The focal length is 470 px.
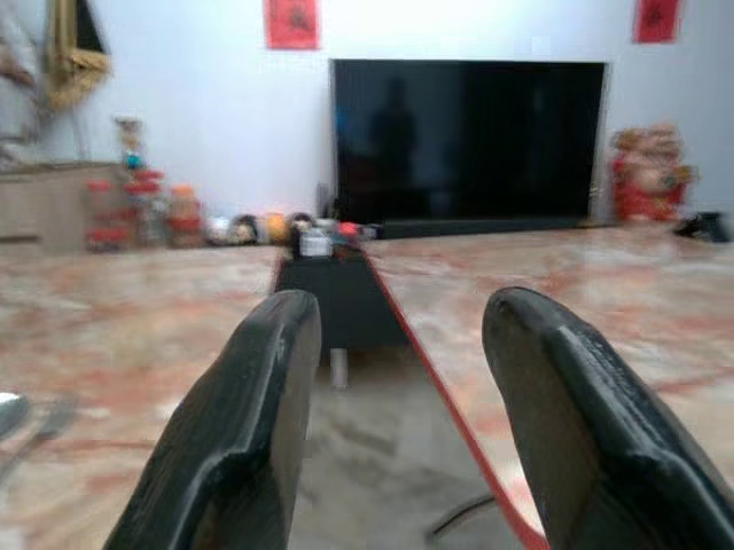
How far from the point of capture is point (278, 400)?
64 mm

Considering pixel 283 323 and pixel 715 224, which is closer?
pixel 283 323

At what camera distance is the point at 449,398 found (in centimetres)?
43.7

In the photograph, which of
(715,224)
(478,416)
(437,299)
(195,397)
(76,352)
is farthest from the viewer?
(715,224)

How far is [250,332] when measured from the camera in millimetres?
76

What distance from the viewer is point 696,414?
393 mm

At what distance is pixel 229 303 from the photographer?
71.0 centimetres

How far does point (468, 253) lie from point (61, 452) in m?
0.757

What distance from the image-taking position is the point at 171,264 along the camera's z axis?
36.99 inches

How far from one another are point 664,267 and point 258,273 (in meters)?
0.736

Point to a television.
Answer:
(465, 138)

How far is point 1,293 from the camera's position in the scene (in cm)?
79.3

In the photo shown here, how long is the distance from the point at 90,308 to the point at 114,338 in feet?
0.512

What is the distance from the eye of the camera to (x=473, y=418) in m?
0.396

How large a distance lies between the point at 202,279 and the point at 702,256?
95.0cm

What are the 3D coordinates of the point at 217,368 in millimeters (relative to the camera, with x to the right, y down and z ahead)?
(-23, 14, 69)

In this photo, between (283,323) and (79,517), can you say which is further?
(79,517)

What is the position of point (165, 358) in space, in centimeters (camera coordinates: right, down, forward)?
(-23.3, 9.5, 52.7)
